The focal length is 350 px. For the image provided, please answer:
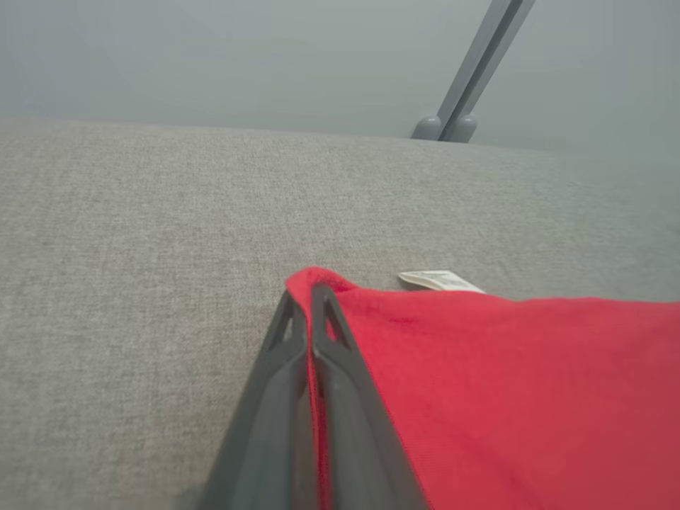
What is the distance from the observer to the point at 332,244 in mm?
155

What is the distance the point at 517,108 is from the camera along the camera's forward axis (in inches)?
23.16

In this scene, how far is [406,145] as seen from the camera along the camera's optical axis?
238 millimetres

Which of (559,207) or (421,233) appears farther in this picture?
(559,207)

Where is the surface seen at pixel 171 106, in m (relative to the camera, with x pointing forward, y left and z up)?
(0.437, 0.219, 0.194)

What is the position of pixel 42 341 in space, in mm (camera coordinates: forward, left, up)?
(99, 94, -27)

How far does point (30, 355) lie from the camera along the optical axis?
95 mm

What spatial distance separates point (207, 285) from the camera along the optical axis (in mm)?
126

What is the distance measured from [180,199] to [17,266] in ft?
0.22

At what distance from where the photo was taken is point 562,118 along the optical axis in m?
0.62

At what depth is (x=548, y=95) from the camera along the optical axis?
0.58m

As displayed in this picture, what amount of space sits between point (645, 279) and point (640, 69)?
1.945 ft

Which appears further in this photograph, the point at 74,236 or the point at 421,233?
the point at 421,233

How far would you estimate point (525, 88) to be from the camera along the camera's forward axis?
1.853 ft

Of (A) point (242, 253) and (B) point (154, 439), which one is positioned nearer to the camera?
(B) point (154, 439)

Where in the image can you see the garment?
[501, 397]

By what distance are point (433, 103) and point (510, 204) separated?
0.39 meters

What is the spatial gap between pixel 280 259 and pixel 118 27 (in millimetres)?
397
